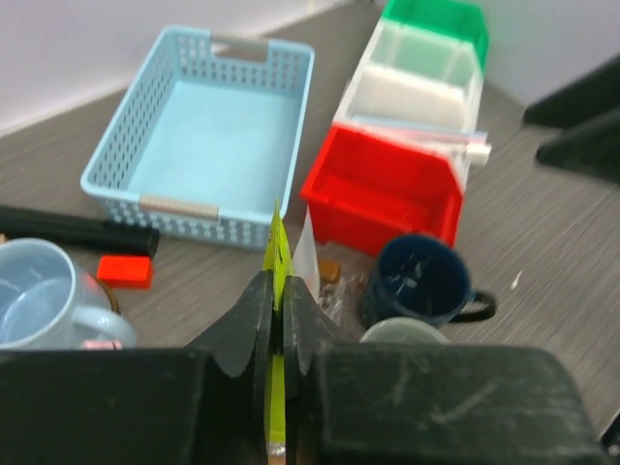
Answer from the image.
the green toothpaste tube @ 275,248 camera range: 13.7 centimeters.
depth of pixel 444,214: 49.3 centimeters.
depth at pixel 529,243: 53.6 centimeters.
